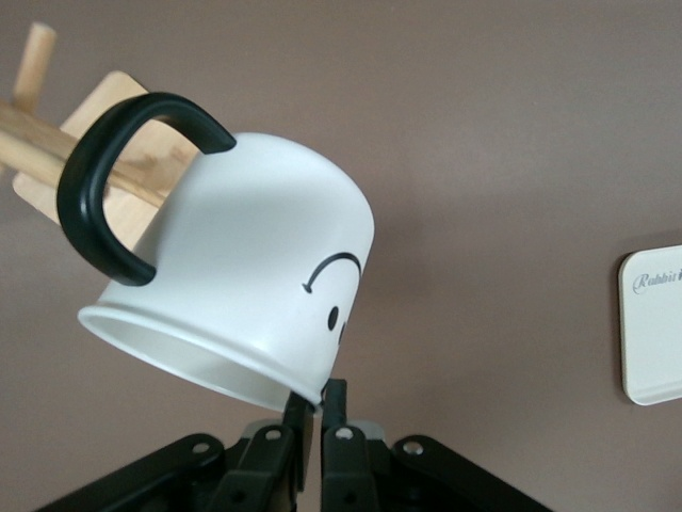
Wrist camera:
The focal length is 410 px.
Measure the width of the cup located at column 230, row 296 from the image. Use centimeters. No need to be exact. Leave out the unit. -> 10
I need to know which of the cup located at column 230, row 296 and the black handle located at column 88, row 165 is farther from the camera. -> cup
